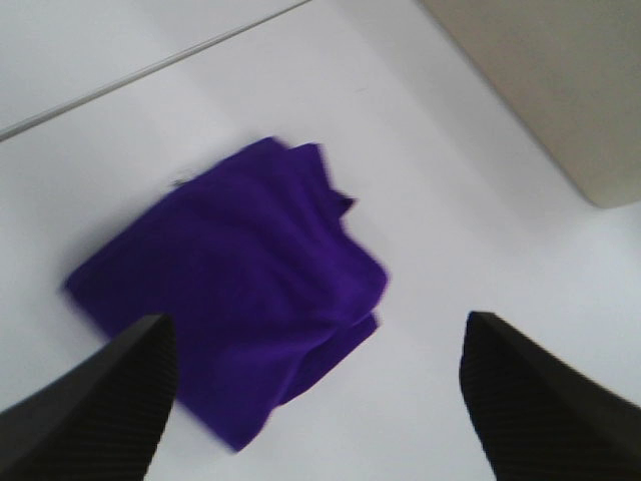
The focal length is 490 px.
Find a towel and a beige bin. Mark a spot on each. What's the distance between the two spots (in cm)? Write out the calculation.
Towel: at (231, 291), depth ≈ 30.0 cm
Beige bin: at (541, 81), depth ≈ 44.4 cm
Difference across the image ≈ 30.1 cm
Depth difference = 44.4 - 30.0 = 14.4 cm
Distance = sqrt(difference across the image^2 + depth difference^2) = sqrt(30.1^2 + 14.4^2) = 33.4 cm
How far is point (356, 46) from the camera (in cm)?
42.3
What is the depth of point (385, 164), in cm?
39.6
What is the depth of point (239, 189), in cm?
32.5
